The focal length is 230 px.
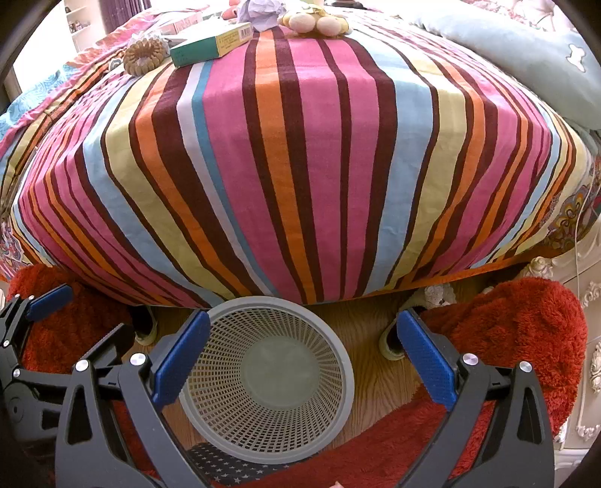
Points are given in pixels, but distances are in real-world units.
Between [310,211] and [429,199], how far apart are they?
0.385ft

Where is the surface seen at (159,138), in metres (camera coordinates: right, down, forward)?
(-0.109, -0.082, 0.135)

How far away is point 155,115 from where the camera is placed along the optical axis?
0.126 m

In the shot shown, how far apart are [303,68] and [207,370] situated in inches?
16.12

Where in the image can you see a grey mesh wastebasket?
(269, 379)

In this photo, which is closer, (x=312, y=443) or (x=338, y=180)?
(x=338, y=180)

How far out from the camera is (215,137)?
0.142 metres

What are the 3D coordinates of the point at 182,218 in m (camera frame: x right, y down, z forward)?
(-0.114, -0.028, 0.194)

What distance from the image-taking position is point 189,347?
8.5 cm

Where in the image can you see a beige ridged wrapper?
(144, 56)

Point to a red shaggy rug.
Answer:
(518, 330)

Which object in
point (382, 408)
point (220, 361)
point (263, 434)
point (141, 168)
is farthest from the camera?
point (382, 408)

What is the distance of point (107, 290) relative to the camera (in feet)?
0.983

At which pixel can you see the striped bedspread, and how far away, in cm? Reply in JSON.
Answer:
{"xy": [300, 158], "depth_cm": 16.2}

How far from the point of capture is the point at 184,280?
0.915 feet

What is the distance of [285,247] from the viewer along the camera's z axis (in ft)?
0.791

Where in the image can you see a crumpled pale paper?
(260, 13)

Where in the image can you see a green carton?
[210,45]

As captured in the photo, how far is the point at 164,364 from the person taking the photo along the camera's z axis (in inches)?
2.60

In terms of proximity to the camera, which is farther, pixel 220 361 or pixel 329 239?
pixel 220 361

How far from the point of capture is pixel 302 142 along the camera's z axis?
152 mm

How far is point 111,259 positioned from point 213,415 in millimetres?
268
